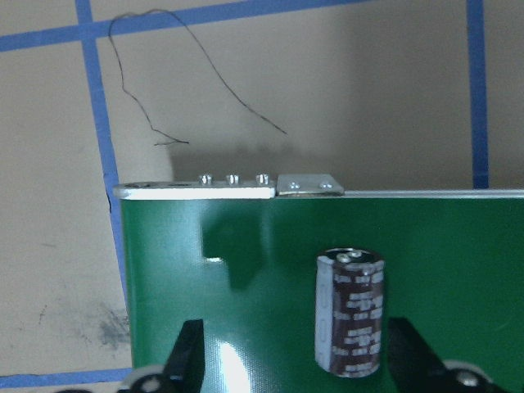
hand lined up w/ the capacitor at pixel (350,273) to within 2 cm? No
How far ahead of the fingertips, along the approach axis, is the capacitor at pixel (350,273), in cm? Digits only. 1.6
